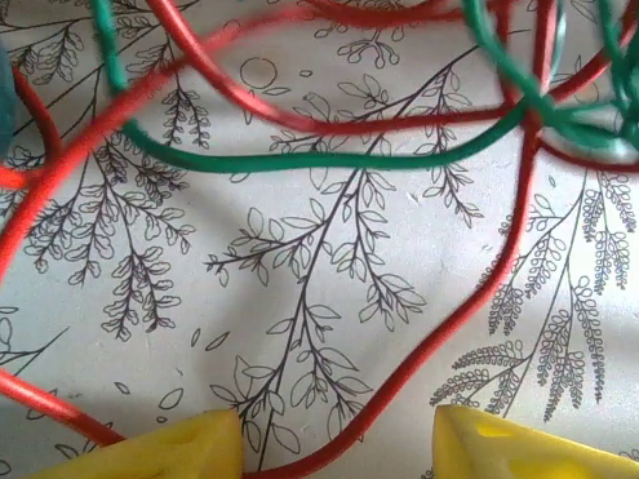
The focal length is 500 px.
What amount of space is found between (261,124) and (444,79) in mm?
50

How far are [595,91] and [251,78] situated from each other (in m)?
0.094

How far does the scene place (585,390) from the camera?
0.111 m

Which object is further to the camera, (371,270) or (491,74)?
(491,74)

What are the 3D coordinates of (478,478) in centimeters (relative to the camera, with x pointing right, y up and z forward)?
(2.1, -3.1, 6.5)

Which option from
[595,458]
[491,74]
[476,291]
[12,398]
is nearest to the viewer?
[595,458]

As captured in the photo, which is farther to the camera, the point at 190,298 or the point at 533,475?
the point at 190,298

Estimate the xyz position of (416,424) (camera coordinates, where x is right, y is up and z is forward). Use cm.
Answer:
(2.0, -3.8, 10.3)

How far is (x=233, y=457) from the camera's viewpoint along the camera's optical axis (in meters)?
0.086

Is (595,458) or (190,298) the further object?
(190,298)

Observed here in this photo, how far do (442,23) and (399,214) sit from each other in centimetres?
5.8

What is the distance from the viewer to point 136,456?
0.240 ft

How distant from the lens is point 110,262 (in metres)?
0.105

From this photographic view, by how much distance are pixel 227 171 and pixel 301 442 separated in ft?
0.198

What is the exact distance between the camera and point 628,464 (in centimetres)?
6.7

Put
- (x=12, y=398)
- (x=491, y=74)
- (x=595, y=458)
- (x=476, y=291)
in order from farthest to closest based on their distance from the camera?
(x=491, y=74), (x=476, y=291), (x=12, y=398), (x=595, y=458)

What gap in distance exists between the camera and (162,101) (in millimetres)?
118

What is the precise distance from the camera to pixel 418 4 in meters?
0.138

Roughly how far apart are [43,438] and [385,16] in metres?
0.126

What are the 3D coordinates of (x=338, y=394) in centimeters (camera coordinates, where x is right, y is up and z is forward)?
(0.4, -3.2, 10.3)

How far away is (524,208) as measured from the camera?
0.404 feet

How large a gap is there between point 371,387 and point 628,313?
6.6cm

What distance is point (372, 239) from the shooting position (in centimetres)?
11.5
